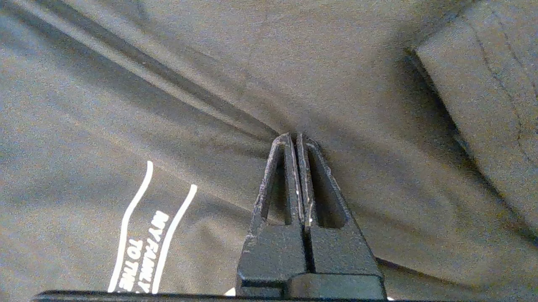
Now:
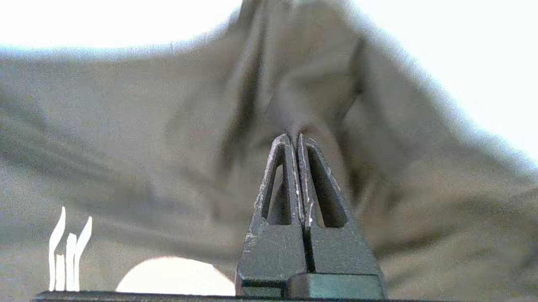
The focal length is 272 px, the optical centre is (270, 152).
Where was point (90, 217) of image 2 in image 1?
[200, 181]
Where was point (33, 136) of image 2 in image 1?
[124, 31]
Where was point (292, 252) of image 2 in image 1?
on the gripper
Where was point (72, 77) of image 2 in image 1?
out of view
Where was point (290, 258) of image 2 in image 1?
on the gripper
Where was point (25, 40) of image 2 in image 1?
out of view
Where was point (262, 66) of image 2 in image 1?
out of view
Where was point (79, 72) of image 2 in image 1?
out of view
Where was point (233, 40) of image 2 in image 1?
out of view
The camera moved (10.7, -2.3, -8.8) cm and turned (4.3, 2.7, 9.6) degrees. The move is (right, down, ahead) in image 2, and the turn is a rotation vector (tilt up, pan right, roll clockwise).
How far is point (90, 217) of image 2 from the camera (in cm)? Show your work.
Same point in image 1: (200, 181)
Lens distortion: small
With the camera's turn undone = (200, 181) rotated by (-4.3, -2.7, -9.6) degrees = (193, 215)
Parallax in x = 193 - 90 = 103 px
Pixels from centre = 193 - 270 = -77 px
Depth = (focal length * move right - pixels from centre * move ahead) / parallax = (272 * 10.7 - (-77) * (-8.8)) / 103 = (2910.4 - 677.6) / 103 = 2232.8 / 103 = 21.7 cm
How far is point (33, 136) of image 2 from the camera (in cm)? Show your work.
Same point in image 1: (124, 31)
Lens distortion: small
With the camera's turn undone = (124, 31) rotated by (-4.3, -2.7, -9.6) degrees = (95, 78)
Parallax in x = 95 - 33 = 62 px
Pixels from centre = 95 - 270 = -175 px
Depth = (focal length * move right - pixels from centre * move ahead) / parallax = (272 * 10.7 - (-175) * (-8.8)) / 62 = (2910.4 - 1540) / 62 = 1370.4 / 62 = 22.1 cm
